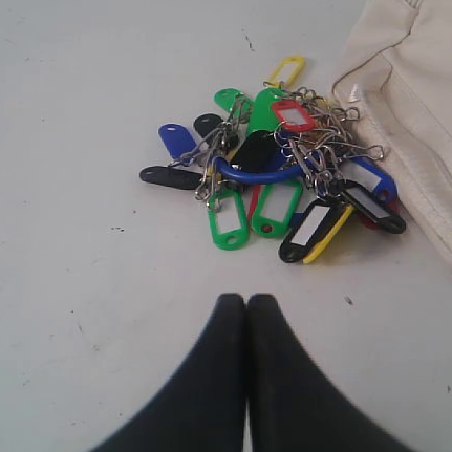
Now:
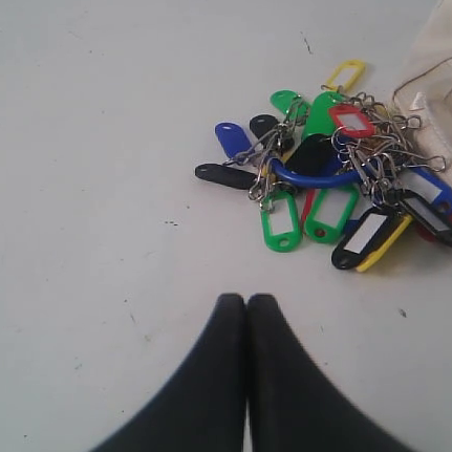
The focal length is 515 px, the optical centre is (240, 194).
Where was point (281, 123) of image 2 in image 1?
[225, 121]
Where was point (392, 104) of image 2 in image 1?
[332, 97]
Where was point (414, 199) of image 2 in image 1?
[356, 189]
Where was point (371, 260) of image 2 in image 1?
[317, 251]
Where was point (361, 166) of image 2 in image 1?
[303, 159]
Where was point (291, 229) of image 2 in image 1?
[238, 226]
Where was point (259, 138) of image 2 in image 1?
[204, 138]
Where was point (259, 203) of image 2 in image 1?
[206, 203]
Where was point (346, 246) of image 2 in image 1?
[293, 240]
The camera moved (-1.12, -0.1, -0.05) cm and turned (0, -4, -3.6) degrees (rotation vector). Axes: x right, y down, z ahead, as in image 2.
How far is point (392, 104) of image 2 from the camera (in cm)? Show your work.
In image 1: (332, 97)
Lens distortion: small
With the camera's turn undone = (332, 97) rotated by (0, 4, 3.6) degrees = (376, 103)
Shift in x = 376 - 392 = -16 px
Pixels from centre = 376 - 240 = 136 px
Depth = (focal length × move right - pixels from centre × move ahead) / shift = (515 × (-1.12) - 136 × (-0.05)) / (-16) = (-576.8 - (-6.8)) / (-16) = -570 / (-16) = 35.6 cm
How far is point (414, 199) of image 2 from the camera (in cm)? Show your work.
In image 1: (356, 189)
Lens distortion: small
With the camera's turn undone = (356, 189) rotated by (0, 4, 3.6) degrees = (395, 197)
Shift in x = 395 - 414 = -19 px
Pixels from centre = 395 - 240 = 155 px
Depth = (focal length × move right - pixels from centre × move ahead) / shift = (515 × (-1.12) - 155 × (-0.05)) / (-19) = (-576.8 - (-7.75)) / (-19) = -569.05 / (-19) = 29.9 cm
